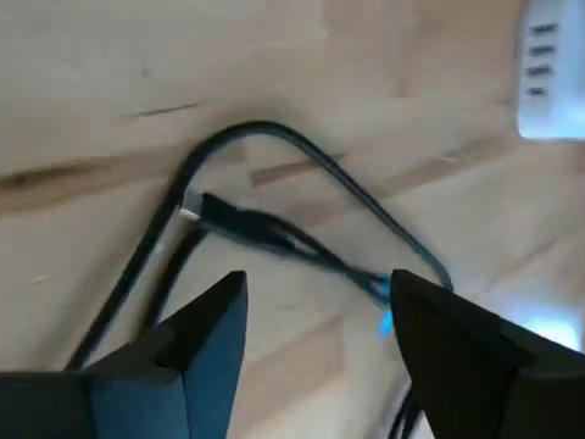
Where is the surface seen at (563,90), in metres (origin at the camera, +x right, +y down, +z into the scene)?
(0.150, -0.071, 0.220)

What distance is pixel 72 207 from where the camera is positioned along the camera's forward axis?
0.347 feet

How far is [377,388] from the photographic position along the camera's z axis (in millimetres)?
202

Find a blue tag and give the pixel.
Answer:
(385, 320)

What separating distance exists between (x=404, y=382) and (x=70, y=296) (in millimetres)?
176

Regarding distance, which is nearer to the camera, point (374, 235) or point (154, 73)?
point (154, 73)

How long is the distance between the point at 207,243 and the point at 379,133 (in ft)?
0.29

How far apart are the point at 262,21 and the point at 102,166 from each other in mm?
70

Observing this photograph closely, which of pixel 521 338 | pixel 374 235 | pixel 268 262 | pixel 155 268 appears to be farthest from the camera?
pixel 374 235

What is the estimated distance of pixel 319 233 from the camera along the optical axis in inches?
6.34

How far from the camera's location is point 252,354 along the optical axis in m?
0.15

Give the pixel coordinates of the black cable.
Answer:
(274, 232)

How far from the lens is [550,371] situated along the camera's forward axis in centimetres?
5.7

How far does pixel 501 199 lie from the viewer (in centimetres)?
24.6

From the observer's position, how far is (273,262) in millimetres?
150

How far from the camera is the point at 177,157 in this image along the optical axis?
0.12 meters

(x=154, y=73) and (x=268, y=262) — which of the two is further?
(x=268, y=262)

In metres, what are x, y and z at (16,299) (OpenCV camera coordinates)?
(-0.072, 0.021, 0.101)

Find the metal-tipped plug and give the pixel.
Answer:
(215, 212)
